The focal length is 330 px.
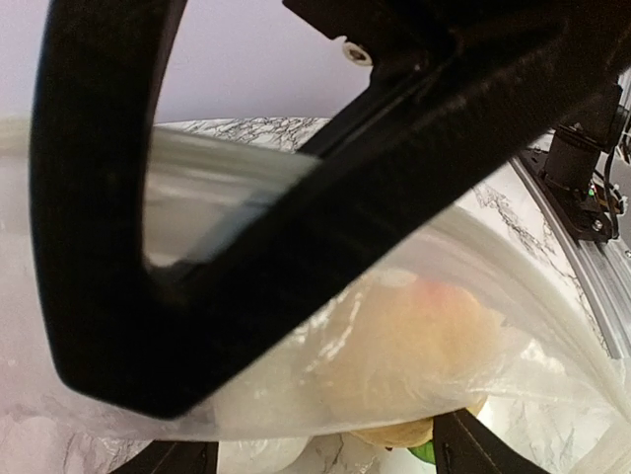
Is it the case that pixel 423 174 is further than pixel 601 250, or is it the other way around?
pixel 601 250

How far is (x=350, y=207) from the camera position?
0.033 m

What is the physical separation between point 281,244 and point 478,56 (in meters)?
0.032

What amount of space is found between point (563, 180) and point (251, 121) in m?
0.452

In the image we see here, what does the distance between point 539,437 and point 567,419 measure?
0.025 metres

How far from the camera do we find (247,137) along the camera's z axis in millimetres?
451

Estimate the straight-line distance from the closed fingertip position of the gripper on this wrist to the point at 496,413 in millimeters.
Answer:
123

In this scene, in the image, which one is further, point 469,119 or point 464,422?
point 464,422

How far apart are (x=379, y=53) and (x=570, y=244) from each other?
319mm

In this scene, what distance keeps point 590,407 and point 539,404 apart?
0.040 metres

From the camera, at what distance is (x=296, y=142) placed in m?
0.432

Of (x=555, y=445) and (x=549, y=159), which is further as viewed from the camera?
(x=549, y=159)

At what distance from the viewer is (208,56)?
492 mm

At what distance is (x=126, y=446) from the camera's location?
0.464 ft

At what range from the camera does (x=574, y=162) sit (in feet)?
0.958

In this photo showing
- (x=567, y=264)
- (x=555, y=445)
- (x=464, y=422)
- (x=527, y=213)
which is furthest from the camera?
(x=527, y=213)

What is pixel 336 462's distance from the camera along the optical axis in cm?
14.3

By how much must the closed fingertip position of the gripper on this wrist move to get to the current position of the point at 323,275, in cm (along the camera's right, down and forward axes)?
(-0.1, -5.0, -5.9)

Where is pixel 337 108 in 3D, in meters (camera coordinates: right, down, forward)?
(0.026, -0.222, 0.517)

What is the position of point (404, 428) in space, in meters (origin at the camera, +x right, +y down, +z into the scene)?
(0.029, 0.064, 0.102)

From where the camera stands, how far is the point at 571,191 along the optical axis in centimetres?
30.8

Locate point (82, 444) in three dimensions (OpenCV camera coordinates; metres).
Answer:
(-0.142, 0.120, 0.137)

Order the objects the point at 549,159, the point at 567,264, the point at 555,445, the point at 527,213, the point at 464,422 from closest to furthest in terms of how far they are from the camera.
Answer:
the point at 464,422 < the point at 555,445 < the point at 567,264 < the point at 527,213 < the point at 549,159

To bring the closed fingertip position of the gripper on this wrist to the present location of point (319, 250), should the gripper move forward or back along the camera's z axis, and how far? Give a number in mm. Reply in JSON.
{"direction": "back", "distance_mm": 60}

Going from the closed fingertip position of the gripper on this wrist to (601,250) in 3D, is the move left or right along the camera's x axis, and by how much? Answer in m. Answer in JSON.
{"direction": "right", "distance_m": 0.281}

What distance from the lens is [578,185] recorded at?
0.301 m

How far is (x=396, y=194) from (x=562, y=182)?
39.7 cm
